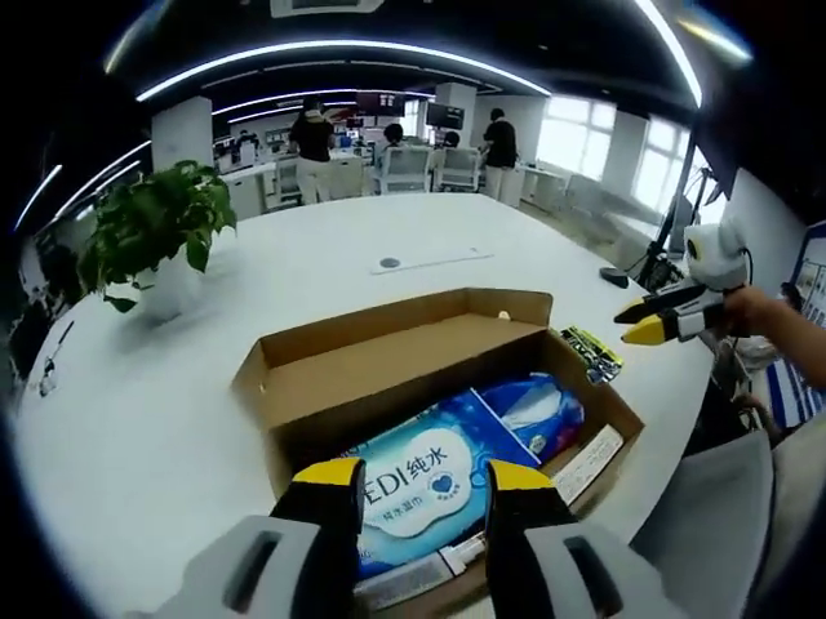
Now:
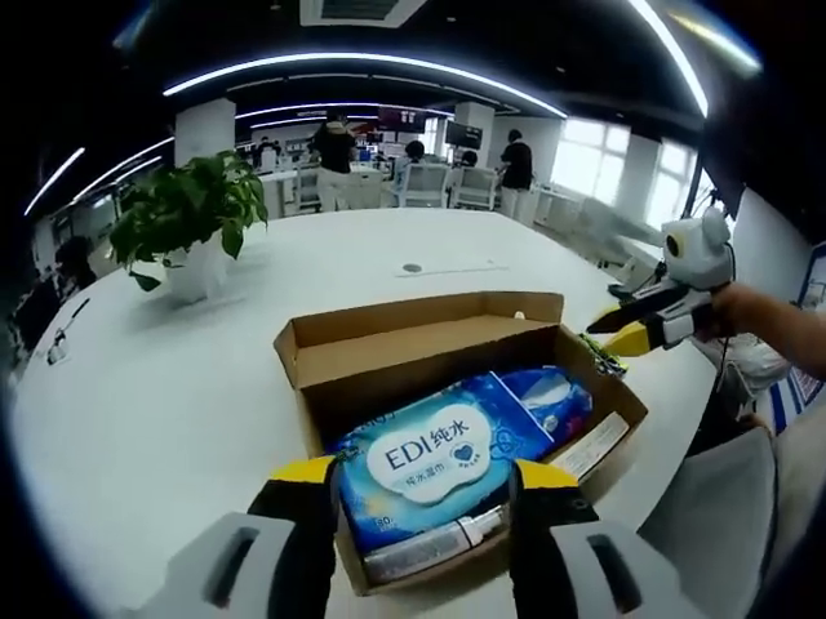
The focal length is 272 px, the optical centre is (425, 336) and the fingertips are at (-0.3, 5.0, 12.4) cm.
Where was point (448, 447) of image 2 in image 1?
[425, 478]
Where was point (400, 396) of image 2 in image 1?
[374, 422]
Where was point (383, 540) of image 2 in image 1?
[367, 573]
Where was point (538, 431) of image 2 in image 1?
[524, 453]
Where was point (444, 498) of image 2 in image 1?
[424, 531]
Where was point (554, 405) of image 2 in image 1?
[541, 423]
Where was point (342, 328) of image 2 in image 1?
[314, 343]
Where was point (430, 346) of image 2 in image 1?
[404, 366]
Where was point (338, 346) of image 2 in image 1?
[310, 363]
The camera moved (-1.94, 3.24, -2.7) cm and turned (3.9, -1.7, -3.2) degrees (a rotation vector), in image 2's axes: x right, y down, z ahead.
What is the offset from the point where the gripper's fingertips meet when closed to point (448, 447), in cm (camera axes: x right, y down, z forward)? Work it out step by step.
In image 1: (425, 478)
Lens distortion: too large to triangulate
Estimated depth ≈ 21.4 cm
Right of the camera ≈ 1.9 cm
Down from the camera ≈ 9.2 cm
From the fingertips = (right, down, depth) - fingertips = (1.9, 9.2, 21.4) - (-0.3, 5.0, 12.4) = (2.2, 4.2, 9.0) cm
If I closed now, would that point be between the fingertips? no
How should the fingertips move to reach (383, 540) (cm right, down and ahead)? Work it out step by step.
In image 1: (367, 573)
Lens distortion: too large to triangulate
Estimated depth ≈ 15.9 cm
Right of the camera ≈ -3.1 cm
Down from the camera ≈ 15.2 cm
From the fingertips = (right, down, depth) - fingertips = (-3.1, 15.2, 15.9) - (-0.3, 5.0, 12.4) = (-2.8, 10.2, 3.5) cm
If I closed now, would that point be between the fingertips? no
